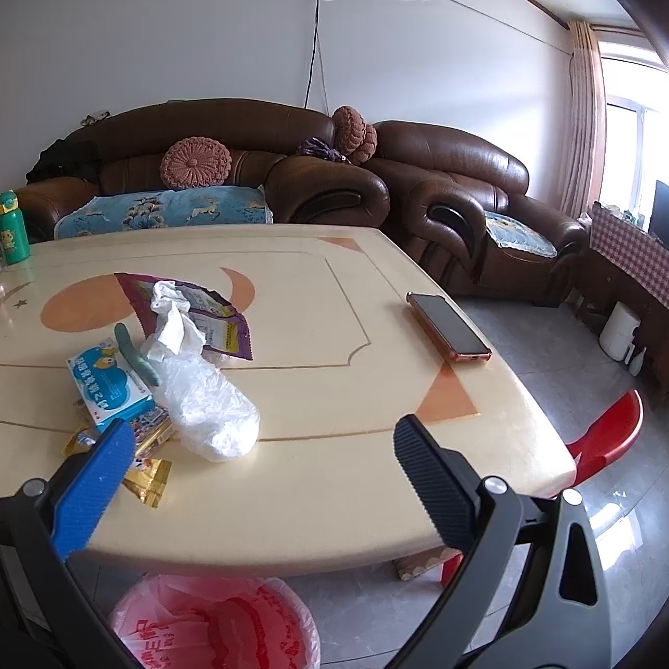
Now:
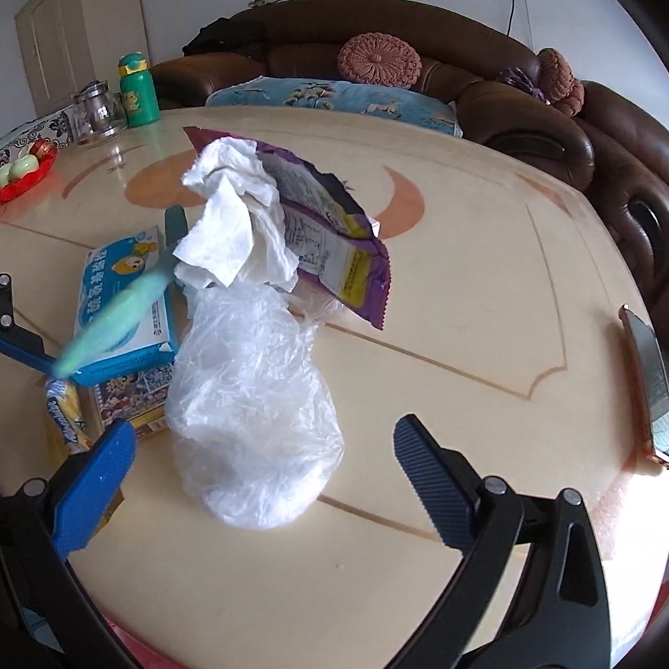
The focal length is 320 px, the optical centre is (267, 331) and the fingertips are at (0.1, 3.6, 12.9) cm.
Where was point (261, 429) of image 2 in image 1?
[218, 411]
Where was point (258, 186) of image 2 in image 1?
[182, 303]
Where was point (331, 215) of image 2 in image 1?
[214, 309]
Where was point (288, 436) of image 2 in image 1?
[231, 410]
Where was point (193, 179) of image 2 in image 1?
[155, 305]
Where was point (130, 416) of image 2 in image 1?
[146, 437]
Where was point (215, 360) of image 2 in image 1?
[184, 389]
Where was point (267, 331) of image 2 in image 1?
[203, 369]
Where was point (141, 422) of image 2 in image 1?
[153, 438]
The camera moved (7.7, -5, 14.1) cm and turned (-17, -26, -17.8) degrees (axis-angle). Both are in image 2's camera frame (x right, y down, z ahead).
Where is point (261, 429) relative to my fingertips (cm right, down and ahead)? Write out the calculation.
Match in image 1: (218, 411)
Lens distortion: small
Without the rotation = (218, 411) rotated by (17, 26, 17.8) degrees = (357, 319)
Disparity in y = 319 − 429 = -110 px
Pixels from centre = 319 − 331 = -12 px
Depth = (focal length × move down − pixels from centre × move ahead) / disparity = (320 × (-5) − (-12) × 14.1) / (-110) = (-1600 − (-169.2)) / (-110) = -1430.8 / (-110) = 13.0 cm
Right of the camera = (x − centre x) × depth / focal length = (261 − 267) × 13.0 / 320 = -0.2 cm
Down from the camera = (y − centre y) × depth / focal length = (429 − 331) × 13.0 / 320 = 4.0 cm
Offset = (right, down, depth) − fingertips = (-0.2, 4.0, 13.0) − (0.1, 3.6, 12.9) = (-0.3, 0.4, 0.1) cm
Between the fingers? yes
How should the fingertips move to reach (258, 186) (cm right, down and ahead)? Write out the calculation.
Match in image 1: (182, 303)
Lens distortion: small
Without the rotation = (182, 303) rotated by (17, 26, 17.8) degrees = (357, 199)
Disparity in x = 357 − 258 = 99 px
Pixels from centre = 357 − 267 = 90 px
Depth = (focal length × move right − pixels from centre × move ahead) / disparity = (320 × 7.7 − 90 × 14.1) / 99 = (2464 − 1269) / 99 = 1195 / 99 = 12.1 cm
Right of the camera ≈ -0.4 cm
Down from the camera ≈ -5.8 cm
Offset = (right, down, depth) − fingertips = (-0.4, -5.8, 12.1) − (0.1, 3.6, 12.9) = (-0.5, -9.4, -0.8) cm
Between the fingers? no
